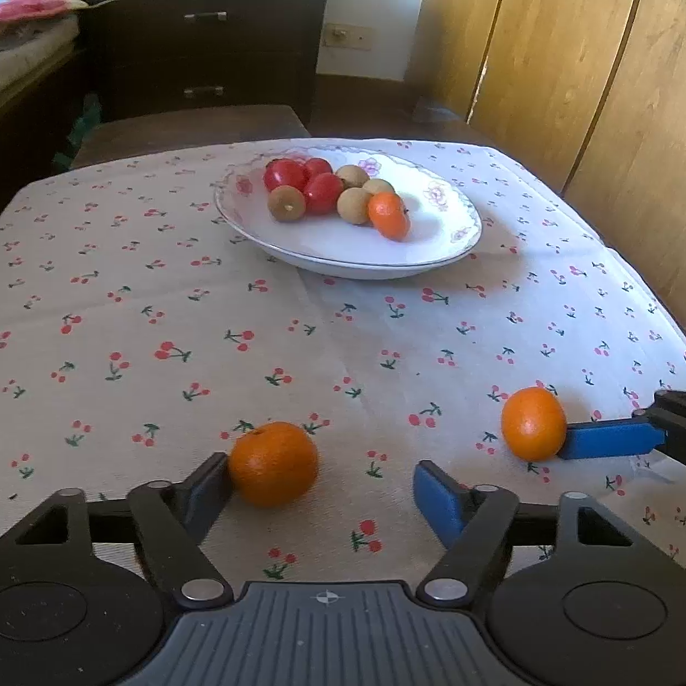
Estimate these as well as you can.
If the cherry-print cloth seen at <112, 336> stays put, which way does the orange seen at <274, 461> go to reach it, right or left?
left
is the orange seen at <274, 461> too wide for a gripper opening of 20 millimeters?
yes
Looking from the orange seen at <274, 461> in the image, is the white floral plate seen at <445, 222> up or down?
up
For the white floral plate seen at <445, 222> to end up at the cherry-print cloth seen at <112, 336>, does it shift right or left?
left
Against the white floral plate seen at <445, 222>, is the orange seen at <274, 461> farther from or nearer to the camera? Reply farther or closer.
closer
Relative to the photo, should the white floral plate seen at <445, 222> be pushed down or up so it arrives at the cherry-print cloth seen at <112, 336>?
down
